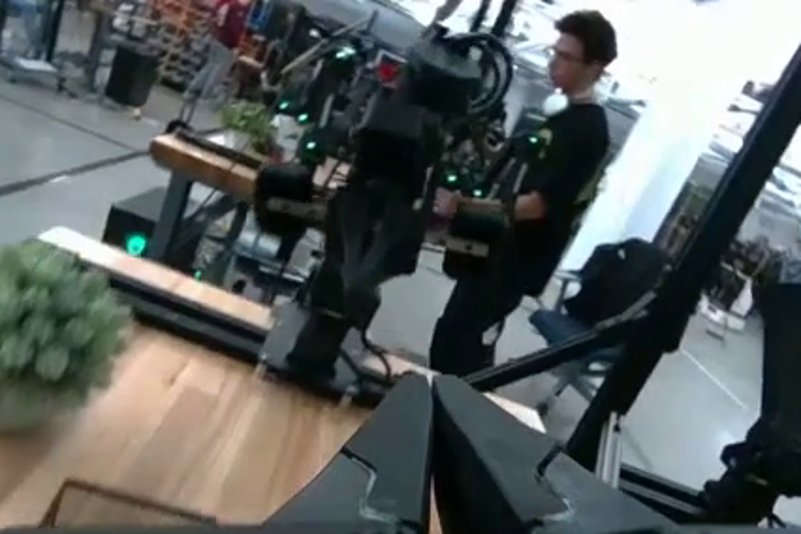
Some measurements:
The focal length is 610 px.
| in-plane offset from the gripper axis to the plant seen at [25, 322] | left: 0.267m, down: 0.106m |
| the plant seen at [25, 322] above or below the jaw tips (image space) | above |
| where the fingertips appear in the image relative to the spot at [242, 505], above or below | above |
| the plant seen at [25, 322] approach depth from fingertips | 0.301m |
